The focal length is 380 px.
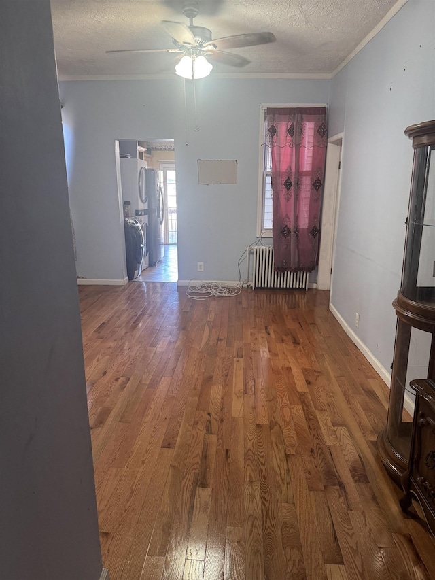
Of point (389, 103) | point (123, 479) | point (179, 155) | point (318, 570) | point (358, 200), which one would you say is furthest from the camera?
point (179, 155)

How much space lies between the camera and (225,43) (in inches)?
124

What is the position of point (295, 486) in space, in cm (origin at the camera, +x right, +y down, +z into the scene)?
(38, 96, 187)

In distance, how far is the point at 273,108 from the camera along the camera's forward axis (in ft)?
15.9

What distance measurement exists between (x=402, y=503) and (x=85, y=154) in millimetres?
5220

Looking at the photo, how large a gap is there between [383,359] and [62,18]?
12.4 feet

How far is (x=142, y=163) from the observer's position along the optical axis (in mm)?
6297

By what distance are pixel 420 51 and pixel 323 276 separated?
324 cm

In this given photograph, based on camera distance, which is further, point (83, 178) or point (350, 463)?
point (83, 178)

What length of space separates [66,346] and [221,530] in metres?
1.14

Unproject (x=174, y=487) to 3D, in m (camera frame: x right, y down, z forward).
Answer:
(-0.21, 0.96, 1.86)

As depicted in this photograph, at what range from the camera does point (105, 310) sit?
14.9 ft

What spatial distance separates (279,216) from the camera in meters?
5.03

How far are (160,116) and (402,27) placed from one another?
3150 millimetres

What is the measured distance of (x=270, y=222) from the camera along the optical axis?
17.3 ft

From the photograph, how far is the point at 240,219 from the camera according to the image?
5258 mm

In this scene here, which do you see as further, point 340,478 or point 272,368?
point 272,368

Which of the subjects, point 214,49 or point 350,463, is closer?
point 350,463

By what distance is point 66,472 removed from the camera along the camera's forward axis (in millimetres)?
1075

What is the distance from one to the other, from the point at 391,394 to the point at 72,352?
1.61m

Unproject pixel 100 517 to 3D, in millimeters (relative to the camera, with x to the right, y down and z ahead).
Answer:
(-518, 1006, 1685)

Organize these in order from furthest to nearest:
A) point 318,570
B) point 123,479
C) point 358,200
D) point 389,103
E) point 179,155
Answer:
point 179,155, point 358,200, point 389,103, point 123,479, point 318,570

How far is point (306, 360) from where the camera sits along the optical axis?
3.22m
